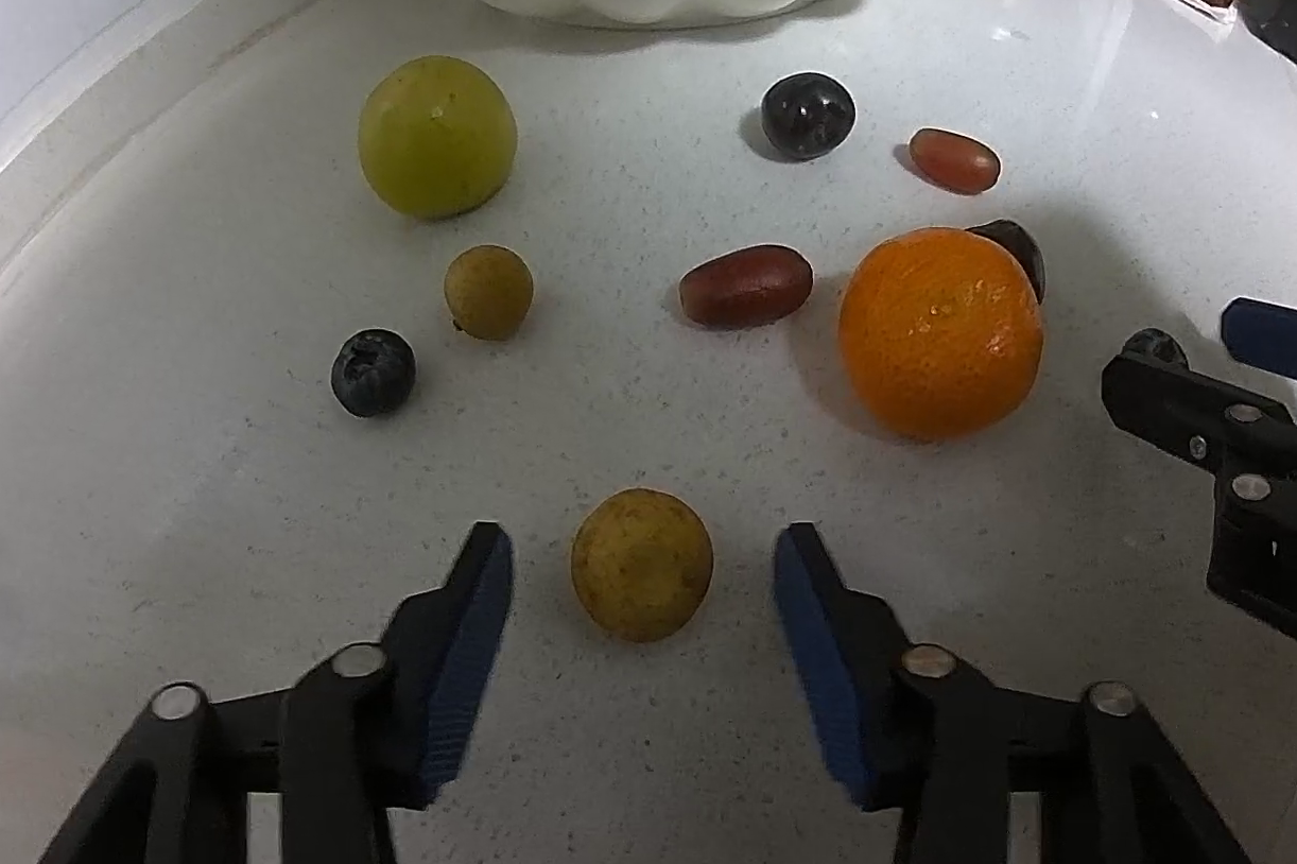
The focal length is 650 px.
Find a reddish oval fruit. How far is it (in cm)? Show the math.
Pixel: (746, 284)
Edge pixels: (680, 303), (813, 274)
Size in pixels = sqrt((813 - 680)**2 + (303 - 274)**2) = 136 px
Real size ~ 3.3 cm
Distance = focal length * real size / size in pixels = 650 * 3.3 / 136 = 15.8 cm
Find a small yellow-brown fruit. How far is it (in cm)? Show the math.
Pixel: (642, 564)
Edge pixels: (592, 621), (690, 507)
Size in pixels = sqrt((690 - 592)**2 + (621 - 507)**2) = 150 px
Real size ~ 2.7 cm
Distance = focal length * real size / size in pixels = 650 * 2.7 / 150 = 11.7 cm
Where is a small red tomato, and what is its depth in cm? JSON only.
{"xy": [955, 160], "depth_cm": 17.4}
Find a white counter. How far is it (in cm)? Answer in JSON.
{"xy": [1128, 97], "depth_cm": 21.6}
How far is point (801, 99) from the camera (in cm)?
17.7
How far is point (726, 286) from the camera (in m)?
0.149
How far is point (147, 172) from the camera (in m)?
0.233
